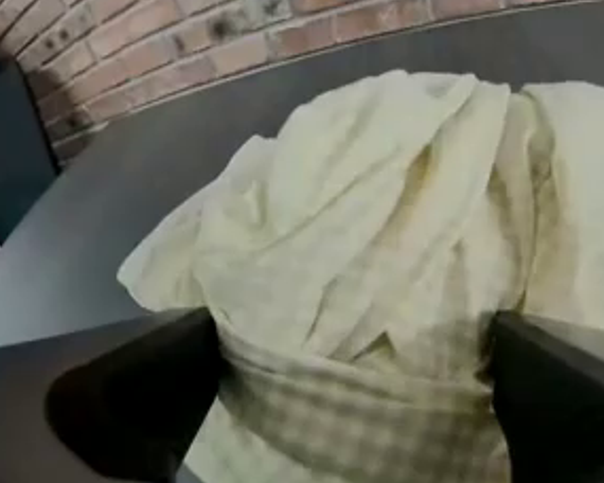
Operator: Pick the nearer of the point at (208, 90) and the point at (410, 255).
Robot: the point at (410, 255)
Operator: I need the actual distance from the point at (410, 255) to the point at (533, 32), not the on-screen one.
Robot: 38.2 cm
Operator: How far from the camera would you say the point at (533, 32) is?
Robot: 26.1 cm
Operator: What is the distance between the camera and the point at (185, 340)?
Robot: 7.9 cm
